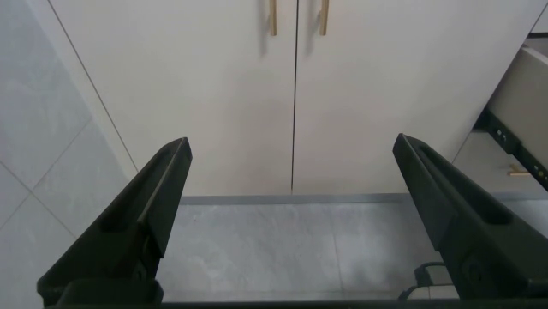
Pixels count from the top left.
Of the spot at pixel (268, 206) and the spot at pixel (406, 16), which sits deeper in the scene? the spot at pixel (268, 206)
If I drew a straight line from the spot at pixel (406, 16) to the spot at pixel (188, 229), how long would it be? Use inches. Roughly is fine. 29 inches
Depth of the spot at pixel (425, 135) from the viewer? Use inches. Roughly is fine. 25 inches
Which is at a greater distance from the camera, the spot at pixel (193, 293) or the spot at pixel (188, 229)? the spot at pixel (188, 229)
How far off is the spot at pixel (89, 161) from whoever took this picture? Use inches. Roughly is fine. 23 inches
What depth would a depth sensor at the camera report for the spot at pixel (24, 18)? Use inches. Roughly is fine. 17 inches
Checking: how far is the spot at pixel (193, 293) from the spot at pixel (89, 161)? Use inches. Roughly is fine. 15 inches
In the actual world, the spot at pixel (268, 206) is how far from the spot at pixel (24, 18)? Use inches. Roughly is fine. 27 inches
